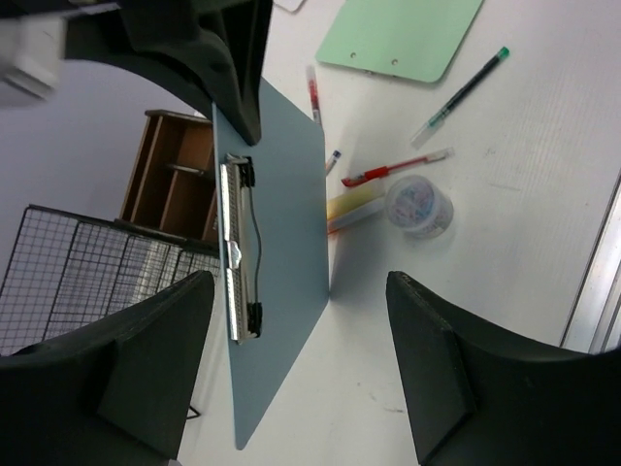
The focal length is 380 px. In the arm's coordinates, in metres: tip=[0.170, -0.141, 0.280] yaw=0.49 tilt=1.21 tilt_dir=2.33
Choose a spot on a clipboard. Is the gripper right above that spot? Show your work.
Clipboard: at (281, 243)
Spot straight below the gripper: (477, 308)
Gap right in the picture ≈ -0.077 m
Gap up in the picture ≈ 0.039 m
Picture right, in the arm's axes = (cos(yaw), sin(yaw)) = (cos(0.49), sin(0.49)) = (0.882, 0.471)
Picture up, in the arm's axes = (-sin(yaw), cos(yaw)) = (-0.471, 0.882)
Move = gap right * picture right + gap up * picture up = -0.077 * (0.882, 0.471) + 0.039 * (-0.471, 0.882) = (-0.086, -0.002) m
Target = tip + move = (0.170, -0.141) + (-0.086, -0.002) = (0.084, -0.143) m
Length of the move = sqrt((-0.086)^2 + (-0.002)^2) = 0.086 m
Lined up (within 0.02 m)? 0.086 >= 0.02, so no
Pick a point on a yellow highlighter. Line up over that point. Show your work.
Yellow highlighter: at (354, 206)
Spot straight below the gripper: (477, 308)
Gap right in the picture ≈ -0.134 m
Gap up in the picture ≈ 0.133 m
Picture right, in the arm's axes = (cos(yaw), sin(yaw)) = (cos(0.49), sin(0.49)) = (0.882, 0.471)
Picture up, in the arm's axes = (-sin(yaw), cos(yaw)) = (-0.471, 0.882)
Move = gap right * picture right + gap up * picture up = -0.134 * (0.882, 0.471) + 0.133 * (-0.471, 0.882) = (-0.181, 0.054) m
Target = tip + move = (0.170, -0.141) + (-0.181, 0.054) = (-0.011, -0.087) m
Length of the move = sqrt((-0.181)^2 + 0.054^2) = 0.189 m
Lined up before the move (within 0.02 m)? 0.189 >= 0.02, so no
